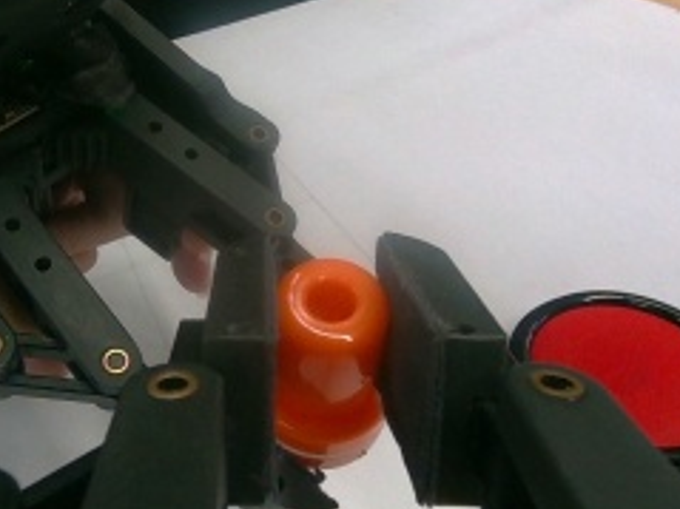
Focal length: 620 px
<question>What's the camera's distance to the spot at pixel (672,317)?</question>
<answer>8.5 inches</answer>
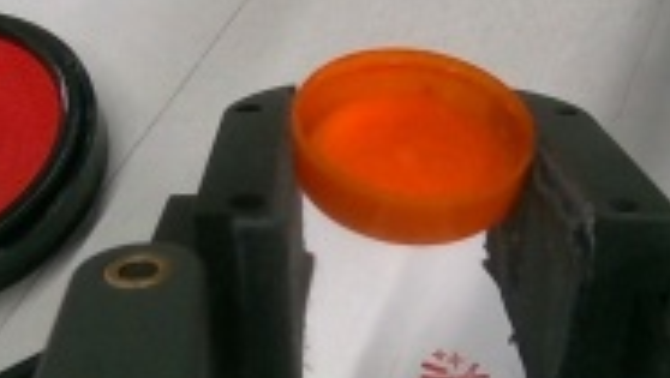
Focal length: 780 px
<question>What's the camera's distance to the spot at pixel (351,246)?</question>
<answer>6.2 inches</answer>
